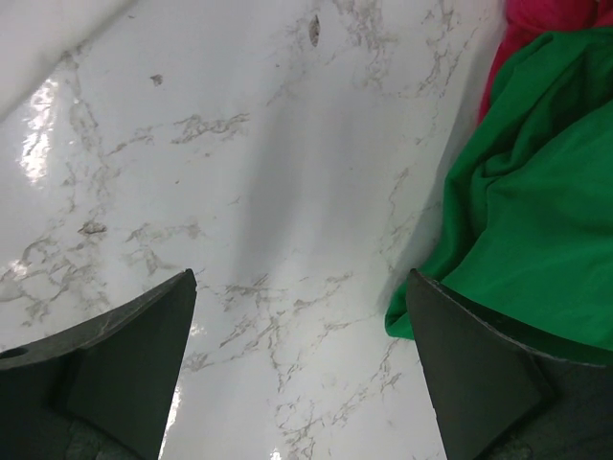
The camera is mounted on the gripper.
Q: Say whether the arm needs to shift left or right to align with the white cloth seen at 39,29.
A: Left, as far as I can tell.
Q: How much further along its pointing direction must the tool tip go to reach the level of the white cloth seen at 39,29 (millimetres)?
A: The white cloth seen at 39,29 is 92 mm ahead.
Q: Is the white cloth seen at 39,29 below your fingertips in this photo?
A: No.
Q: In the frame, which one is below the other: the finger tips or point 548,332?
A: In the frame, point 548,332 is below the finger tips.
